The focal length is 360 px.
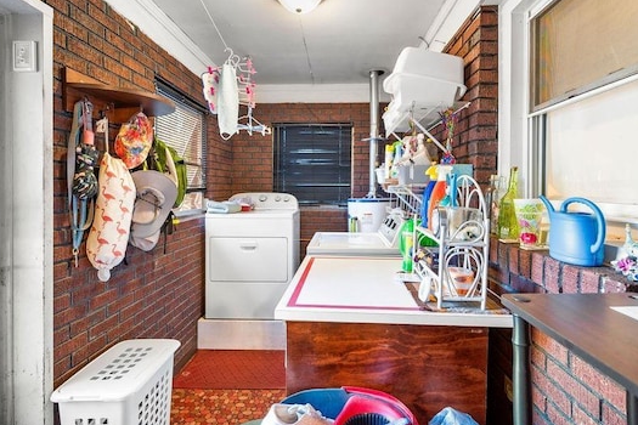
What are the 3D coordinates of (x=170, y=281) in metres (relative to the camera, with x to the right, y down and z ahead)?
(-1.05, 0.48, 2.64)

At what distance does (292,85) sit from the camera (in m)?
3.79

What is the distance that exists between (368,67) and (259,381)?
2708 mm

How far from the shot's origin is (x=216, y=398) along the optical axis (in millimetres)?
2403

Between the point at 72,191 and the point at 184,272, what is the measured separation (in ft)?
4.55

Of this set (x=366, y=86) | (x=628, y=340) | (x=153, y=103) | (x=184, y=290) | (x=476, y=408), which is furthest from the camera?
(x=366, y=86)

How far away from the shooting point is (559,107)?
146 cm

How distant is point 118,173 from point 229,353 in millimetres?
1889

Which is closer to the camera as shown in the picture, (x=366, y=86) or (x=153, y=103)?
(x=153, y=103)

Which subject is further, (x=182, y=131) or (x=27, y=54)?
(x=182, y=131)

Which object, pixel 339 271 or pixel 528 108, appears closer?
pixel 528 108

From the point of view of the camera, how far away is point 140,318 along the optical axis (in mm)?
2248

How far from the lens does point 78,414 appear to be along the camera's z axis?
4.82ft

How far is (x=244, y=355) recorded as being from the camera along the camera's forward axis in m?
3.02

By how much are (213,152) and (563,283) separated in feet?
9.92

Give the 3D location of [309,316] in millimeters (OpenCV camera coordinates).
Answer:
(-33, 374, 1336)

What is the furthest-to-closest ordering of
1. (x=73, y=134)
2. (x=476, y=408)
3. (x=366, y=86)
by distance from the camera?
(x=366, y=86), (x=73, y=134), (x=476, y=408)

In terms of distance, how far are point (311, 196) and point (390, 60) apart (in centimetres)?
159

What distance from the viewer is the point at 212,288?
3.15m

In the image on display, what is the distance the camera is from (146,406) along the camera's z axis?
5.13 feet

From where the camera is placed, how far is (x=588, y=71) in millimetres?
1295

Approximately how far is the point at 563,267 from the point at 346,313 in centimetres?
72

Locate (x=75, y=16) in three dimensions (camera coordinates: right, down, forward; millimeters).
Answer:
(-1082, -878, 1614)
